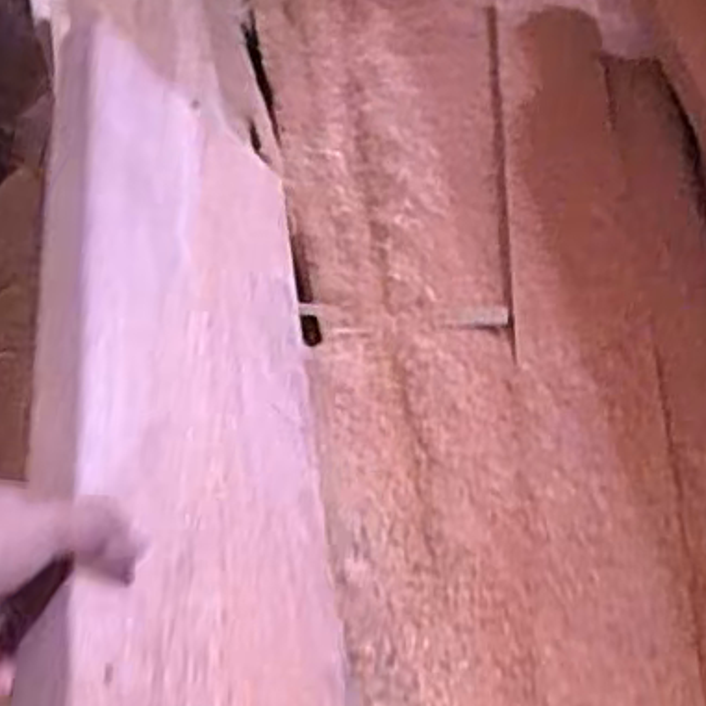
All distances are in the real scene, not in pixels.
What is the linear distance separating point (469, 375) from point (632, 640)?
0.788 ft

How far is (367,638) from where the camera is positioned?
0.708 meters

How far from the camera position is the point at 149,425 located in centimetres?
58.4

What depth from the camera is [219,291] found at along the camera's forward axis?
2.352ft

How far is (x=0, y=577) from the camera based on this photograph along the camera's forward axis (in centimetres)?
45.8

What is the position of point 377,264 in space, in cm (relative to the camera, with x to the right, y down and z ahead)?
(2.1, -7.9, 95.3)

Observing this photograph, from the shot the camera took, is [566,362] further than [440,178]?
No

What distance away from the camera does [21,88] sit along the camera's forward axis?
1.564m

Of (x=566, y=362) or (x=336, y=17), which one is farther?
(x=336, y=17)

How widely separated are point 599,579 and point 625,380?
0.588 ft

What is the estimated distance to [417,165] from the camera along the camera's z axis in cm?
103.4

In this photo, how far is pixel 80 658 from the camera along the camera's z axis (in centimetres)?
46.5

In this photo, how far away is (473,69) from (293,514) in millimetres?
614

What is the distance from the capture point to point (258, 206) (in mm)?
840

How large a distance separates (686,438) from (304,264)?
368 millimetres

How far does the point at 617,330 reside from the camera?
89.0 centimetres

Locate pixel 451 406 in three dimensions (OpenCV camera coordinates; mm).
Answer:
(77, 42, 843)

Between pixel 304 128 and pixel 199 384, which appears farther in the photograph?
pixel 304 128

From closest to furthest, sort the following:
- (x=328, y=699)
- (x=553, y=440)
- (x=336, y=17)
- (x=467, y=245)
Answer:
(x=328, y=699) < (x=553, y=440) < (x=467, y=245) < (x=336, y=17)

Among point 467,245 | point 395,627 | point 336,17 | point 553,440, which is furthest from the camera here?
point 336,17

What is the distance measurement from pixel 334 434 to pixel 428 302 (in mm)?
165

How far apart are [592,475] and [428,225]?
0.296m

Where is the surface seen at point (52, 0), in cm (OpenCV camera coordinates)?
(-30.4, -35.7, 110.4)
